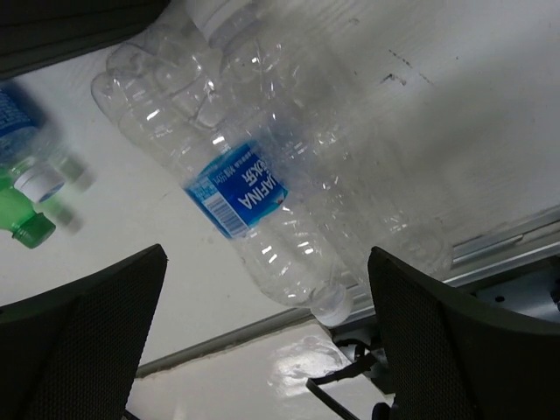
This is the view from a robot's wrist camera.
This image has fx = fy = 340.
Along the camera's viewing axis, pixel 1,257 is 41.3 centimeters out.
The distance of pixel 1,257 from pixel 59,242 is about 11.2 centimeters.
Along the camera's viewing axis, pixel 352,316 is 31.6 centimeters out.
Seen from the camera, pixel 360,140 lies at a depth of 22.9 centimeters.
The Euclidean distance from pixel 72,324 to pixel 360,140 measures 19.5 centimeters.
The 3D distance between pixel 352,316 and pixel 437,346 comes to 24.3 centimeters.
